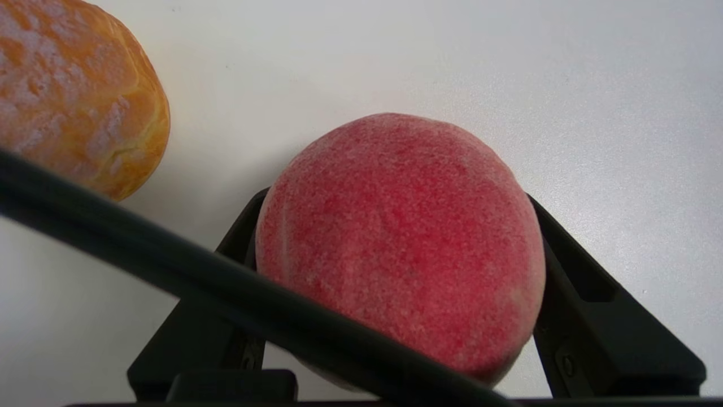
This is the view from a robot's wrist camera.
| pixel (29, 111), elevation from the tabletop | 0.052 m |
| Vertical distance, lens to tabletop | 0.140 m |
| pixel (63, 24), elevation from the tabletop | 0.048 m |
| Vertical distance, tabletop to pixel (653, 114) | 0.000 m |
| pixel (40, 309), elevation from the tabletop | 0.000 m |
